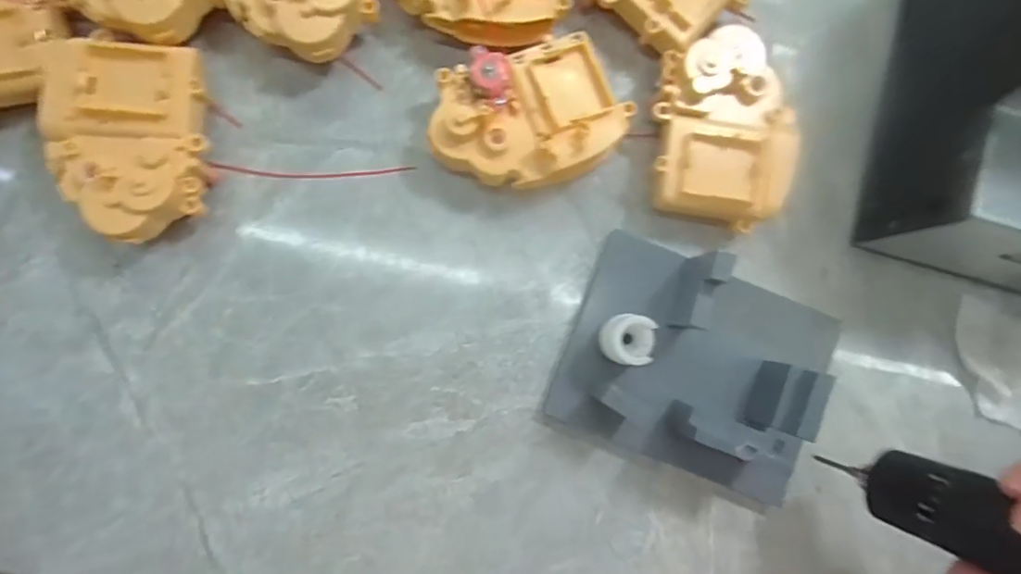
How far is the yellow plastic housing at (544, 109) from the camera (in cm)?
29.1
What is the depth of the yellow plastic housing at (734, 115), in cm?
29.6
